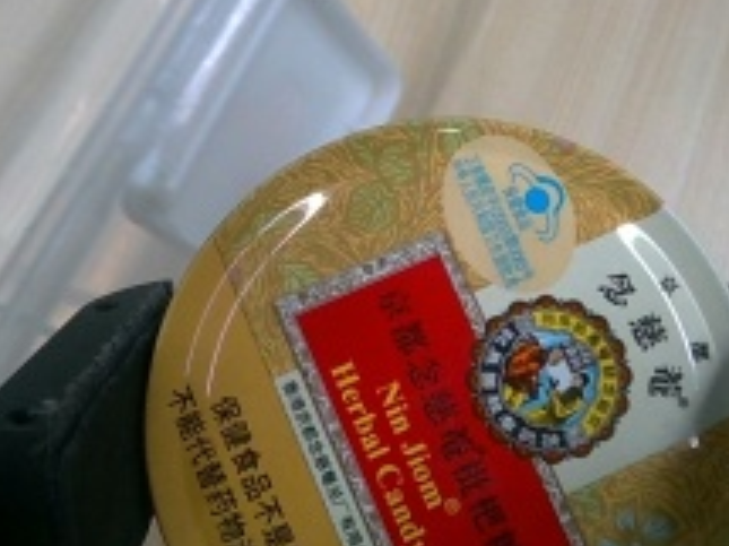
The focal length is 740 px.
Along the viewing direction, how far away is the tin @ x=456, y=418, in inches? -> 3.1 inches, roughly.
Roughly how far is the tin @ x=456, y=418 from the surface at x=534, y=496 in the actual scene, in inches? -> 0.5 inches or so.
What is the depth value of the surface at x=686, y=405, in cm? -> Somewhere near 7.8 centimeters.
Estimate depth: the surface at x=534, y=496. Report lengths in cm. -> 7.7 centimeters.
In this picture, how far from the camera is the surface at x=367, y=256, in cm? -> That's 8.0 centimeters.
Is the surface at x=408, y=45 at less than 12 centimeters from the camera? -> No
